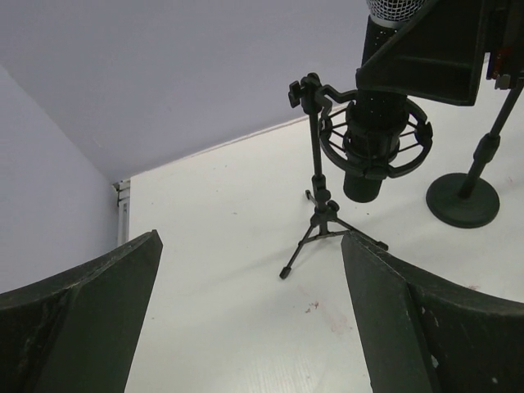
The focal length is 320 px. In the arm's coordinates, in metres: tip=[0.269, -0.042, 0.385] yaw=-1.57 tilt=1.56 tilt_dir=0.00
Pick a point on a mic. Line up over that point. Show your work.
Mic: at (377, 119)
Going straight down, the gripper lands at: (311, 383)
Gap right in the picture ≈ 0.089 m
Gap up in the picture ≈ 0.128 m
Picture right, in the arm's axes = (cos(yaw), sin(yaw)) = (cos(-1.57), sin(-1.57)) = (0.001, -1.000)
Picture up, in the arm's axes = (-sin(yaw), cos(yaw)) = (1.000, 0.001)
Move = gap right × picture right + gap up × picture up = 0.089 × (0.001, -1.000) + 0.128 × (1.000, 0.001) = (0.128, -0.089) m
Goal = tip + move = (0.269, -0.042) + (0.128, -0.089) = (0.397, -0.131) m
Distance to move = √(0.128² + (-0.089)²) = 0.156 m
Lined up before moving (within 0.02 m)? 0.156 ≥ 0.02, so no
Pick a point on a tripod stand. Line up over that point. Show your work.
Tripod stand: at (303, 92)
Going straight down, the gripper lands at: (311, 383)
Gap right in the picture ≈ 0.035 m (as if seen from straight overhead; perspective puts the point's pixel left of the landing spot)
Gap up in the picture ≈ 0.200 m
Picture right, in the arm's axes = (cos(yaw), sin(yaw)) = (cos(-1.57), sin(-1.57)) = (0.001, -1.000)
Picture up, in the arm's axes = (-sin(yaw), cos(yaw)) = (1.000, 0.001)
Move = gap right × picture right + gap up × picture up = 0.035 × (0.001, -1.000) + 0.200 × (1.000, 0.001) = (0.200, -0.035) m
Goal = tip + move = (0.269, -0.042) + (0.200, -0.035) = (0.469, -0.077) m
Distance to move = √(0.200² + (-0.035)²) = 0.203 m
Lined up before moving (within 0.02 m)? 0.203 ≥ 0.02, so no
